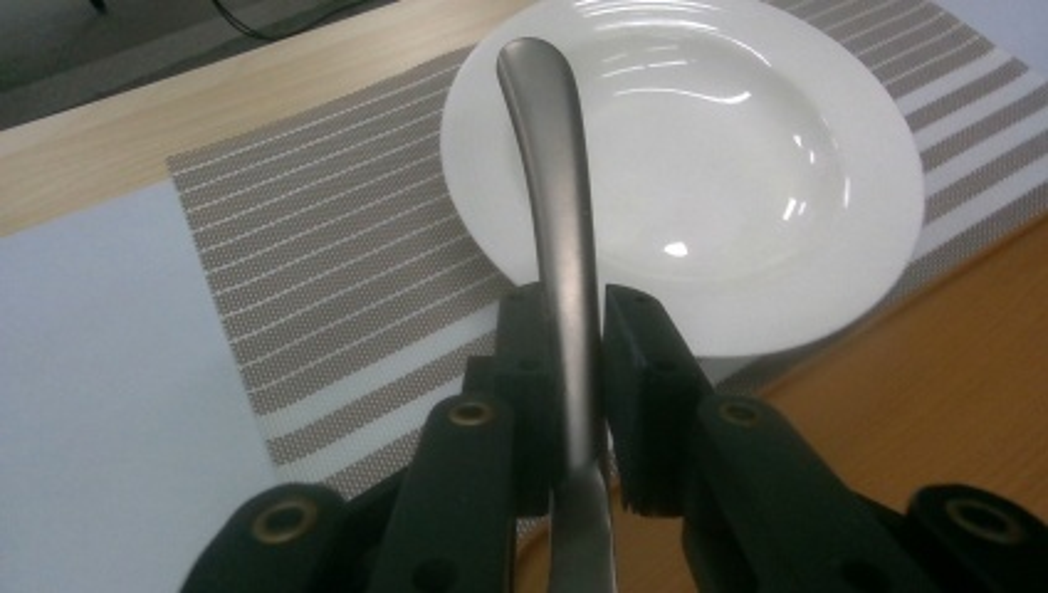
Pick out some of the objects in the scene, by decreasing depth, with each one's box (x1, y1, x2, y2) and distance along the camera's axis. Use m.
1. white plate: [440, 0, 924, 356], 0.258 m
2. striped placemat: [168, 0, 1048, 497], 0.235 m
3. white paper sheet: [0, 183, 274, 593], 0.205 m

